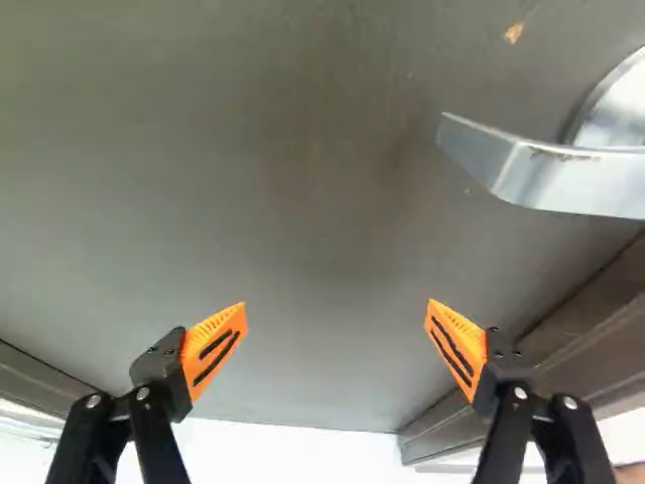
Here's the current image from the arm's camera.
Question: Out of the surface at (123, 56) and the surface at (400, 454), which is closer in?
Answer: surface at (123, 56)

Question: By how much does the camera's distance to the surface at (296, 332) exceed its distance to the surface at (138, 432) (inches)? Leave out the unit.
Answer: 8.7

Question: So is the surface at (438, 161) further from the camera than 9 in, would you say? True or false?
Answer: False.

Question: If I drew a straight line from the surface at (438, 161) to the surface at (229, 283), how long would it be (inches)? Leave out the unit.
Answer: 8.4

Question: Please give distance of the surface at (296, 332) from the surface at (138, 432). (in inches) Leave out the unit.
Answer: 8.9

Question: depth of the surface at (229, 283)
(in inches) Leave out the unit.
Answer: 9.6

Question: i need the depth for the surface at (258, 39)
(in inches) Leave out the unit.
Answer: 4.3

